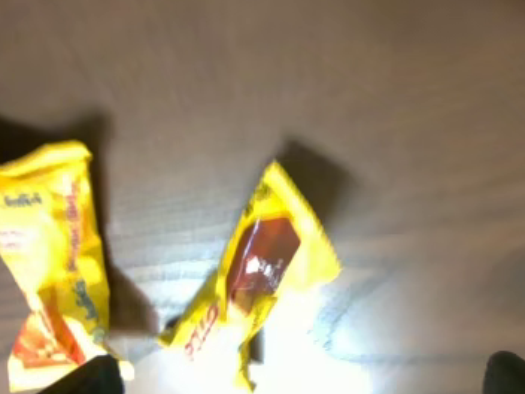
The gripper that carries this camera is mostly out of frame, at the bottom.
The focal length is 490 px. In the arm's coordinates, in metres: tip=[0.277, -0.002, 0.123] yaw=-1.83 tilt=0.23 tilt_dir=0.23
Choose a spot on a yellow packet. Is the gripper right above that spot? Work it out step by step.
Yellow packet: at (279, 260)
Spot straight below the gripper: (326, 245)
Offset right in the image ~ -0.020 m
Offset up in the image ~ -0.008 m
Image right, in the arm's axes = (cos(yaw), sin(yaw)) = (cos(-1.83), sin(-1.83)) = (-0.256, -0.967)
Image up, in the arm's axes = (-sin(yaw), cos(yaw)) = (0.967, -0.256)
Move = offset right * image right + offset up * image up = -0.020 * (-0.256, -0.967) + (-0.008) * (0.967, -0.256) = (-0.003, 0.021) m
Target = tip + move = (0.277, -0.002) + (-0.003, 0.021) = (0.274, 0.019) m
Distance to move = sqrt((-0.003)**2 + 0.021**2) = 0.021 m
Lined up (within 0.02 m)? 0.021 >= 0.02, so no
